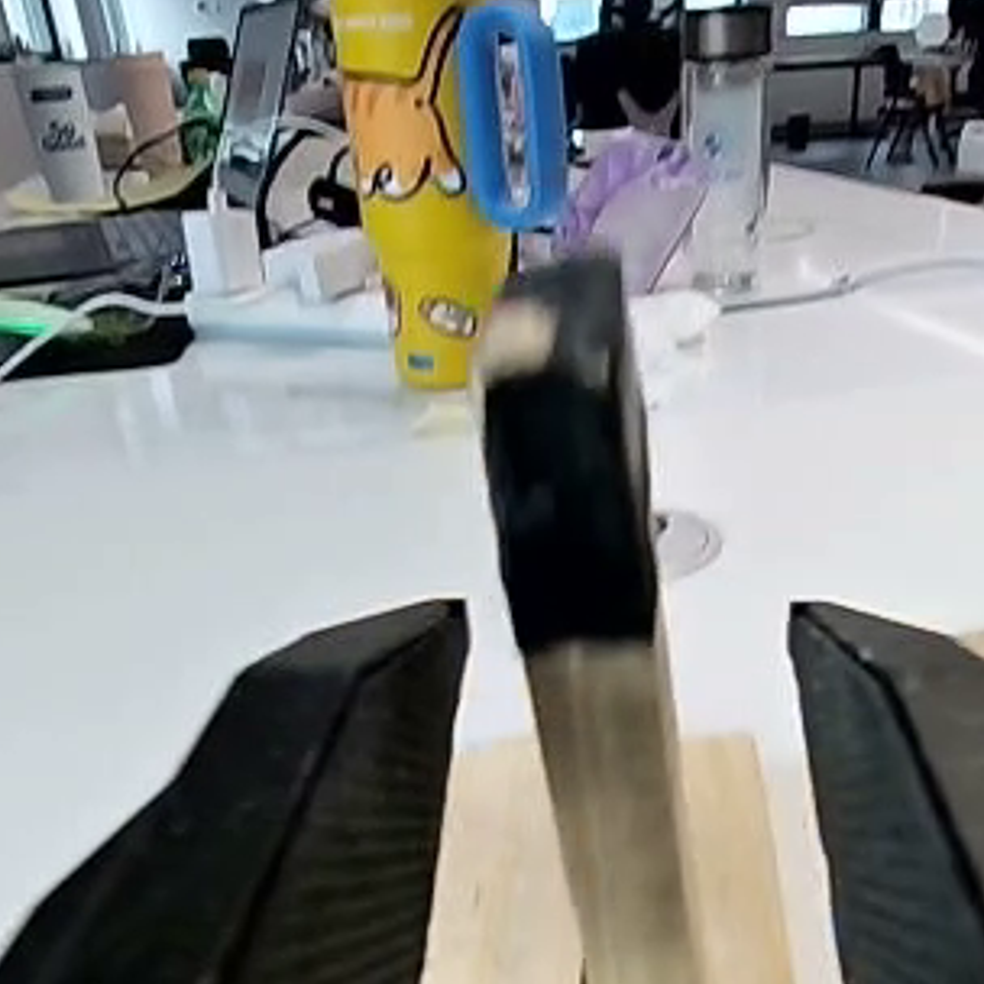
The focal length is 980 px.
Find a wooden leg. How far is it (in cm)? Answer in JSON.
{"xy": [610, 781], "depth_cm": 8.2}
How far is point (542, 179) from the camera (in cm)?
48.7
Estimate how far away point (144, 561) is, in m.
0.368
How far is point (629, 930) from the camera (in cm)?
9.0
